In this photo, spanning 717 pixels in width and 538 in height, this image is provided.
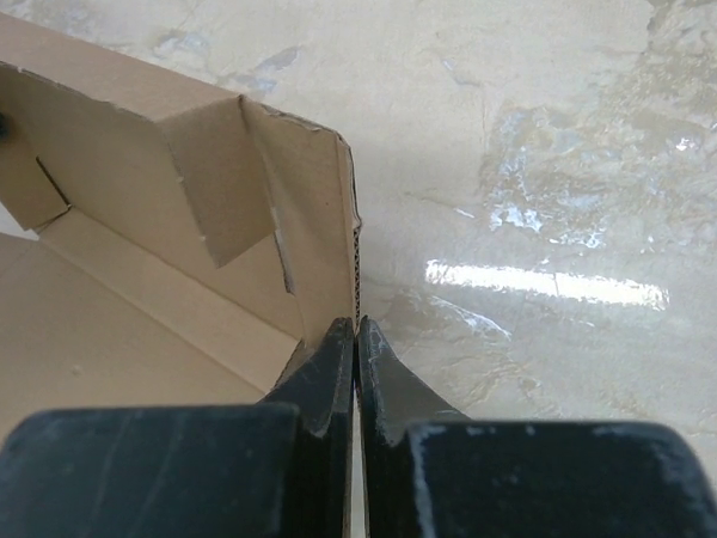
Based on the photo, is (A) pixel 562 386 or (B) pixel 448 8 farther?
(B) pixel 448 8

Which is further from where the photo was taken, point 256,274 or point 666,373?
point 666,373

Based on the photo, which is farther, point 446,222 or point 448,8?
point 448,8

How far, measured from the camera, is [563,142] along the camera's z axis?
0.908ft

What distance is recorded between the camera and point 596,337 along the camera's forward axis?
25.5 centimetres

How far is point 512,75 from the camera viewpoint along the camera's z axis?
0.953ft

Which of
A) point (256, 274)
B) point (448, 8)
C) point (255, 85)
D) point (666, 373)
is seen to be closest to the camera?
point (256, 274)

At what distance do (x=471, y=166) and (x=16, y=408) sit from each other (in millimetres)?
284

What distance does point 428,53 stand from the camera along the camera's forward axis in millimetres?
306

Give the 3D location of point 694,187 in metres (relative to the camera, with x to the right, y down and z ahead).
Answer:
(0.186, -0.045, 0.256)

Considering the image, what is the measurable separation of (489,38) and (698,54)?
0.389 ft

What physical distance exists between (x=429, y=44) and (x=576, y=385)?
229mm

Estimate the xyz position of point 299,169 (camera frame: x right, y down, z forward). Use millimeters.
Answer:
(-16, -27, 129)

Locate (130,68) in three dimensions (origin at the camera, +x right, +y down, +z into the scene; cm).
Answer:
(-6.8, -6.0, 14.0)

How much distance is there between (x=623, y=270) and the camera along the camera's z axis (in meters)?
0.258

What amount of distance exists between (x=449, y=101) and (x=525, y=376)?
0.570 ft

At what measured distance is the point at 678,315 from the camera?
0.813ft

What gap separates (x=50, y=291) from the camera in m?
0.274

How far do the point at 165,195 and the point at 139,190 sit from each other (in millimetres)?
23

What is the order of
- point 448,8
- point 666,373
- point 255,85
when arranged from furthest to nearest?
point 255,85
point 448,8
point 666,373

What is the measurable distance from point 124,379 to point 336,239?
0.545ft

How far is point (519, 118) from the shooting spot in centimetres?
28.5

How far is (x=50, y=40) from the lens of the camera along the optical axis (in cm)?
16.1
